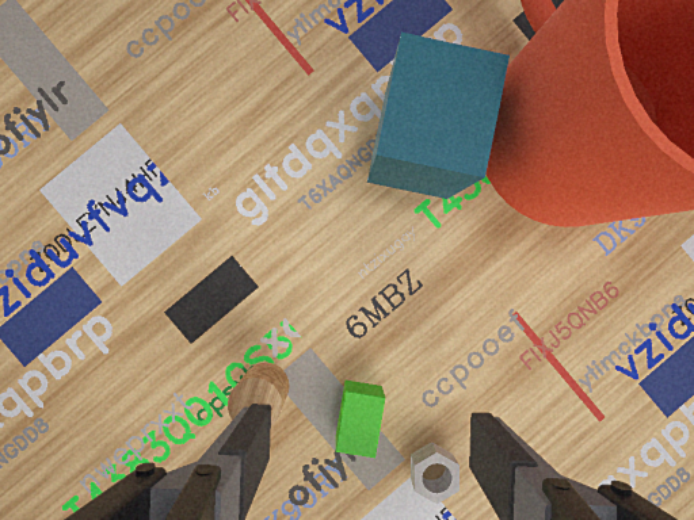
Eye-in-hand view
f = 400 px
Q: How far ahead, along the approach direction, is the nut at 437,485 from the gripper fingers? Report lengths in centimeters.
A: 2.6 centimetres
Q: What lateral offset separates the cylinder at 260,390 from the gripper's fingertips? Report lengths in centimeters.
A: 4.2 centimetres left
Q: Within 1 centimetre, is the end effector aimed at the surface at 302,413?
A: no
Q: What distance is the block at 359,419 from the robot's fingertips? Report lengths in centimeters.
A: 1.5 centimetres
Q: Which is the shorter reach from the fingertips, the surface at 384,190 or the surface at 293,148?
A: the surface at 384,190
Q: how far is the mug at 594,117 off the gripper centerline, left or right? Report lengths in centimeters.
A: 5.7 centimetres right
